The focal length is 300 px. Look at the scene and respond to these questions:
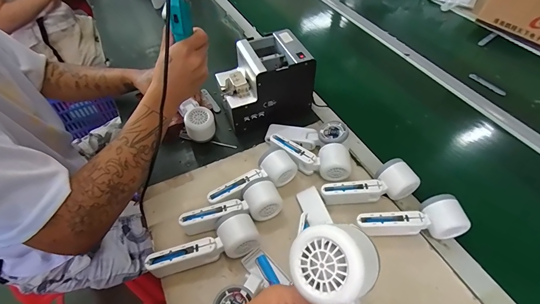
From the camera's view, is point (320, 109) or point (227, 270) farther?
point (320, 109)

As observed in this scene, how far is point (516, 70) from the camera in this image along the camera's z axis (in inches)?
34.28

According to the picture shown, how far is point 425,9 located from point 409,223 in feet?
3.15

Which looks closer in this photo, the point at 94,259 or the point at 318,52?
the point at 94,259

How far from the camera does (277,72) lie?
22.14 inches

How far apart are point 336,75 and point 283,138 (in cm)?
120.2

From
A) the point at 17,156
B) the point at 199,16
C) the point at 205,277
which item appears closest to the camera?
the point at 17,156

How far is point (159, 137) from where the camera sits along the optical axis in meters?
0.49

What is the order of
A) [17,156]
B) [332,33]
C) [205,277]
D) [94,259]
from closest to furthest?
[17,156]
[205,277]
[94,259]
[332,33]

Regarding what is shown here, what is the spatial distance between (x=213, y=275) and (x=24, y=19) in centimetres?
116.7

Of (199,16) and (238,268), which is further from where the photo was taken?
(199,16)

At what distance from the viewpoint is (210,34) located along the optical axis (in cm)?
103.6

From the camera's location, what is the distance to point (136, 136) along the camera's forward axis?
18.42 inches

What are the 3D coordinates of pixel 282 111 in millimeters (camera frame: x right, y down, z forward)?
(27, -87, 637)

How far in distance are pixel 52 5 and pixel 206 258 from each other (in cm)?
117.6

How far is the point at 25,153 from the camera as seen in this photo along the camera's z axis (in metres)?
0.39

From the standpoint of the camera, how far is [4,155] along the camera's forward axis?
1.206 feet

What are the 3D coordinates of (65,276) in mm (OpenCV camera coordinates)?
(-429, 262, 625)

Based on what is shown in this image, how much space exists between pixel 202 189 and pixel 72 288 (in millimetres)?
401

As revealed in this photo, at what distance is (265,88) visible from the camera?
1.908 feet

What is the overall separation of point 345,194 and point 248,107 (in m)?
0.26

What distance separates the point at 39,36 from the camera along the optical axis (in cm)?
110.2

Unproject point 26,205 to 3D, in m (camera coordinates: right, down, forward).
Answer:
(-0.305, 0.067, 0.372)
